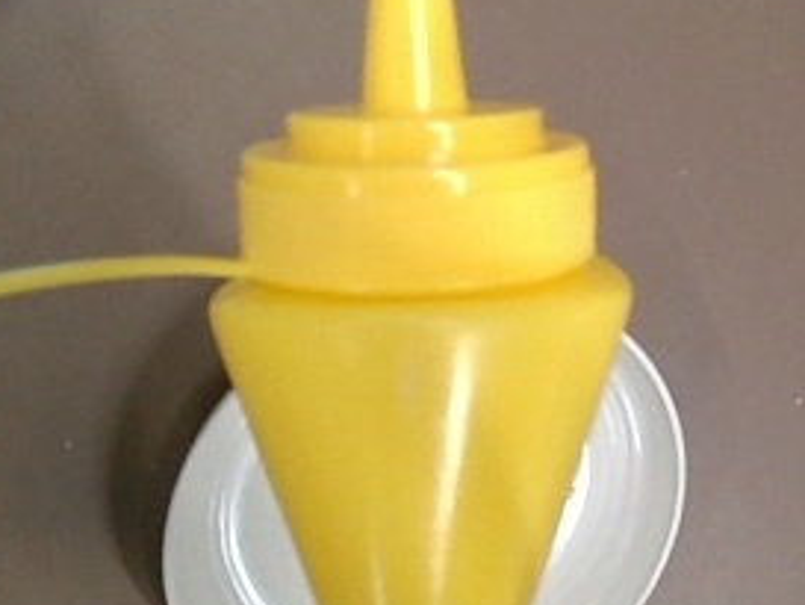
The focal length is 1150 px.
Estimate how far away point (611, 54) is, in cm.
39.5
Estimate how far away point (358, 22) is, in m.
0.356
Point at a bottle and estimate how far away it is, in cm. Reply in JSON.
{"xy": [420, 326], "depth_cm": 11.0}
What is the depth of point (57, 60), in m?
0.326
